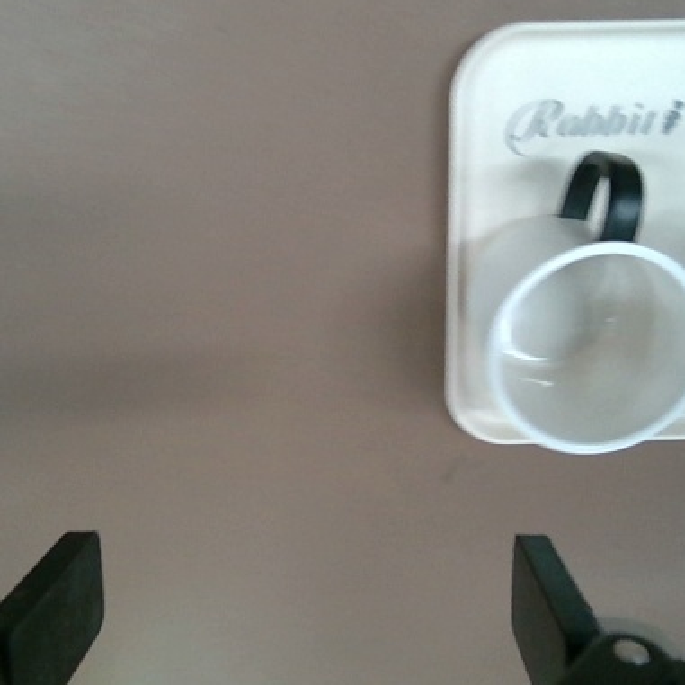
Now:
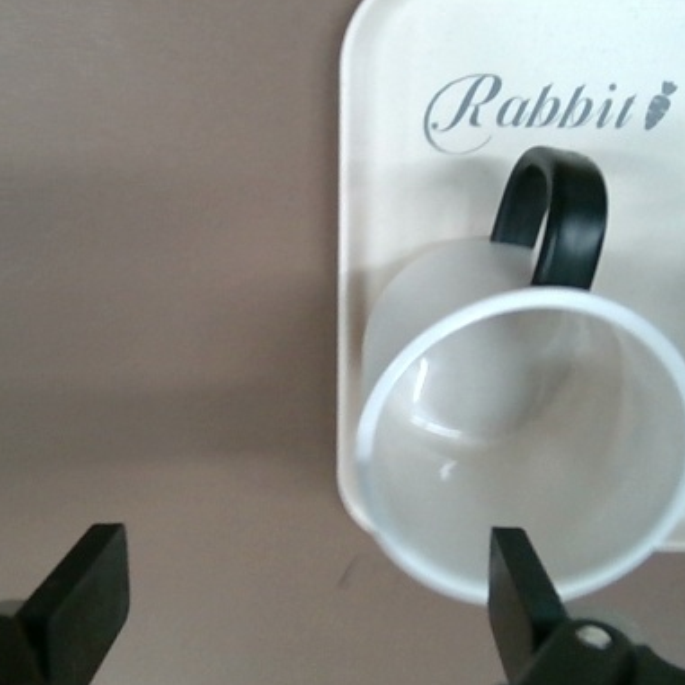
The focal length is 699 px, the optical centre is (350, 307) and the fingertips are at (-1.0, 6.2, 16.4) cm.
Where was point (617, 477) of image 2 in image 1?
[653, 374]
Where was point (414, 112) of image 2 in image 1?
[498, 128]
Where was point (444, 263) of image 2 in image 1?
[528, 233]
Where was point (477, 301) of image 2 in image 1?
[558, 254]
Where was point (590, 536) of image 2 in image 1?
[634, 414]
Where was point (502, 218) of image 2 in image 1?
[564, 200]
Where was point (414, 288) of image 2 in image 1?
[508, 251]
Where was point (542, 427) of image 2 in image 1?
[596, 348]
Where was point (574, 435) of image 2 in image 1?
[620, 351]
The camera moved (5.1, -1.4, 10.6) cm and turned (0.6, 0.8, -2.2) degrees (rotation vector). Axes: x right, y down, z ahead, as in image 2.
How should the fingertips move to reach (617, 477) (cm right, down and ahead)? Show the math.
Match in image 1: (653, 374)
Lens distortion: small
Without the rotation = (653, 374) rotated by (-0.6, -0.8, 2.2) degrees = (639, 392)
Parallax in y = 392 - 477 = -85 px
Pixels from centre = 392 - 307 = 85 px
Depth = (focal length · move down - pixels from centre · move ahead) / parallax = (699 · (-1.4) - 85 · 10.6) / (-85) = (-978.6 - 901) / (-85) = -1879.6 / (-85) = 22.1 cm
Right of the camera = (x - centre x) · depth / focal length = (617 - 350) · 22.1 / 699 = 8.4 cm
Down from the camera = (y - centre y) · depth / focal length = (477 - 307) · 22.1 / 699 = 5.4 cm
From the fingertips = (right, down, depth) - fingertips = (8.4, 5.4, 22.1) - (-1.0, 6.2, 16.4) = (9.4, -0.8, 5.7) cm
Would closing now pinch that exact spot? no
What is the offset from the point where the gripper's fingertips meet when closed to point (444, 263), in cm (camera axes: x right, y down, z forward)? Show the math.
Match in image 1: (528, 233)
Lens distortion: small
Without the rotation = (528, 233) rotated by (-0.6, -0.8, 2.2) degrees = (520, 247)
Parallax in x = 520 - 444 = 76 px
Pixels from centre = 520 - 350 = 170 px
Depth = (focal length · move right - pixels from centre · move ahead) / parallax = (699 · 5.1 - 170 · 10.6) / 76 = (3564.9 - 1802) / 76 = 1762.9 / 76 = 23.2 cm
Right of the camera = (x - centre x) · depth / focal length = (444 - 350) · 23.2 / 699 = 3.1 cm
Down from the camera = (y - centre y) · depth / focal length = (263 - 307) · 23.2 / 699 = -1.5 cm
From the fingertips = (right, down, depth) - fingertips = (3.1, -1.5, 23.2) - (-1.0, 6.2, 16.4) = (4.1, -7.7, 6.8) cm
Would closing now pinch that exact spot? no
